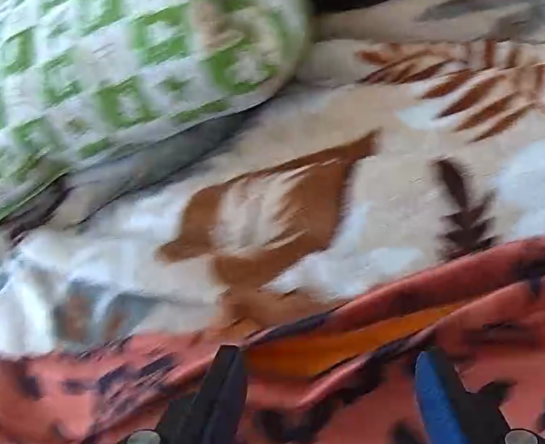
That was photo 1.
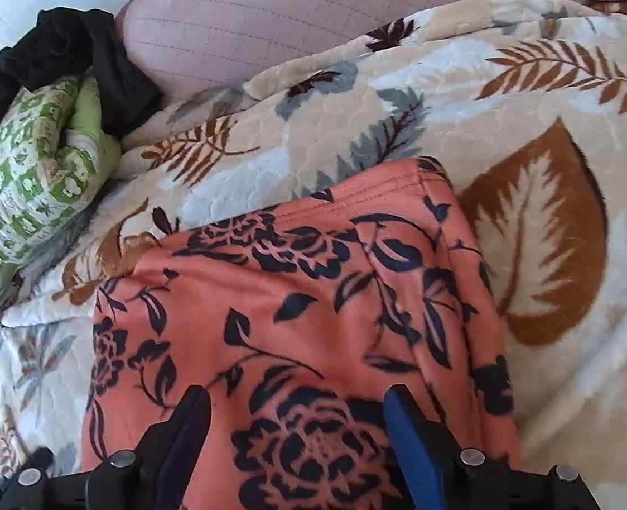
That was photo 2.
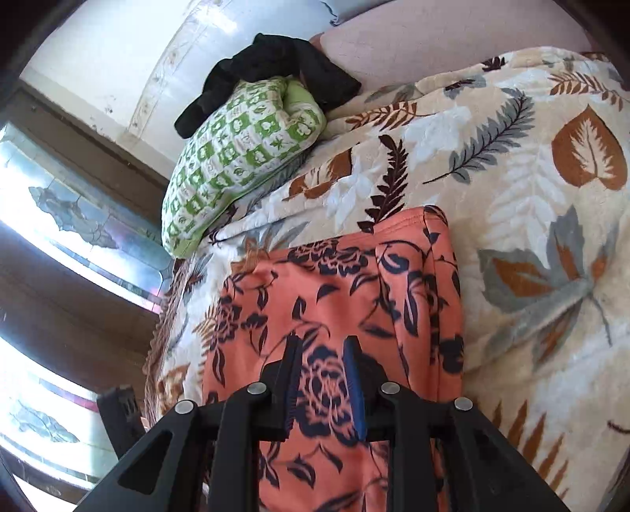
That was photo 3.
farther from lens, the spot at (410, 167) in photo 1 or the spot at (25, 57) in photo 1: The spot at (25, 57) in photo 1
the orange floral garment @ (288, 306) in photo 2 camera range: 16cm
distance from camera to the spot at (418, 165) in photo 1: 23cm
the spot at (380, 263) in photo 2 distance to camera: 15cm
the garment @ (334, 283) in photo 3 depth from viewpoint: 19cm
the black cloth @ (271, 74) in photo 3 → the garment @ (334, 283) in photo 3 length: 51cm
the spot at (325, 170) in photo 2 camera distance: 25cm
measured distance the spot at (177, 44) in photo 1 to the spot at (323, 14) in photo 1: 13cm
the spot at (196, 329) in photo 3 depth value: 42cm
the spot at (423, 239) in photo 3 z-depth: 17cm
